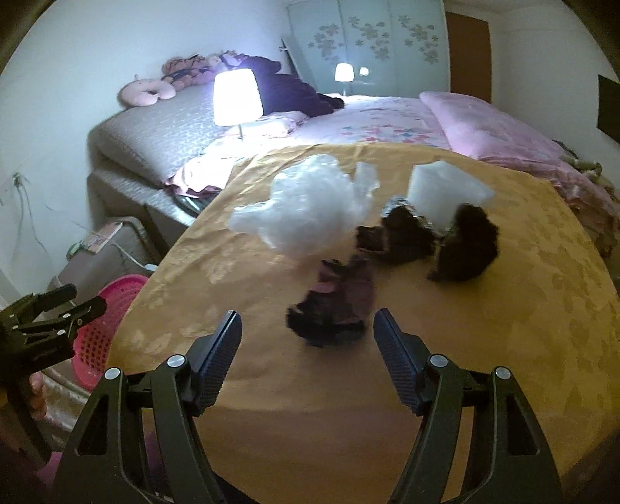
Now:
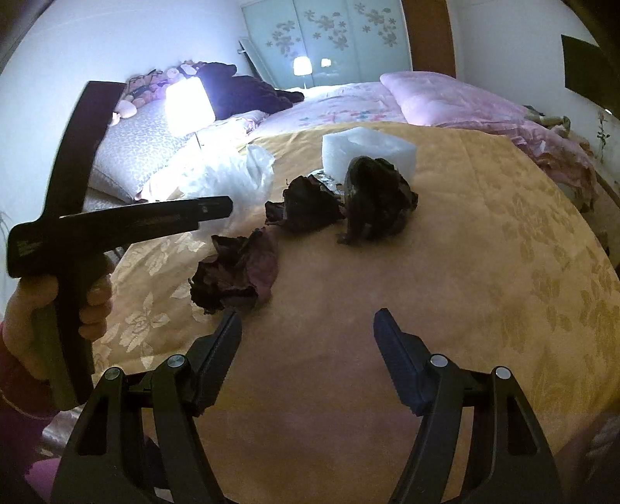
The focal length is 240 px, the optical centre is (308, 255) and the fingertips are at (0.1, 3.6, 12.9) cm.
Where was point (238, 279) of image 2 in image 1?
[348, 310]
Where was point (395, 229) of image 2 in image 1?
[476, 273]
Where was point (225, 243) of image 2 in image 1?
[339, 271]
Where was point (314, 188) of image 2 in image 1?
[410, 220]
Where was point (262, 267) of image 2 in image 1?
[362, 297]
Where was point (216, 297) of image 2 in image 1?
[329, 330]
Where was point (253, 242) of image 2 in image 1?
[354, 270]
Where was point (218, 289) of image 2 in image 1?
[332, 322]
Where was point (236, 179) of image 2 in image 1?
[339, 198]
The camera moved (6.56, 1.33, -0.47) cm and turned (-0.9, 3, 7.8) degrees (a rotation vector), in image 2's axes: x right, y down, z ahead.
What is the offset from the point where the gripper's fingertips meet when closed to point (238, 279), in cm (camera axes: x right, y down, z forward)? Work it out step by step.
Same point in image 1: (348, 310)
Lens distortion: small
Without the rotation = (348, 310) rotated by (0.9, -3, -7.8) degrees = (342, 301)
Shift in x = 342 - 238 = 104 px
Pixels from centre = 342 - 308 = 34 px
Depth = (focal length × move right - pixels from centre × move ahead) / shift = (240 × 6.56 - 34 × (-0.47)) / 104 = (1574.4 - (-15.98)) / 104 = 1590.38 / 104 = 15.3 cm
Right of the camera ≈ -4.6 cm
Down from the camera ≈ 1.6 cm
From the fingertips = (right, down, depth) - fingertips = (-4.6, 1.6, 15.3) - (0.1, 3.6, 12.9) = (-4.7, -2.0, 2.4) cm
Would the fingertips close on that exact spot? no
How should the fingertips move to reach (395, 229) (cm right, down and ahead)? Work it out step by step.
Same point in image 1: (476, 273)
Lens distortion: too large to triangulate
Estimated depth ≈ 17.5 cm
Right of the camera ≈ 6.7 cm
Down from the camera ≈ -2.0 cm
From the fingertips = (right, down, depth) - fingertips = (6.7, -2.0, 17.5) - (0.1, 3.6, 12.9) = (6.6, -5.6, 4.6) cm
Would the fingertips close on that exact spot? no
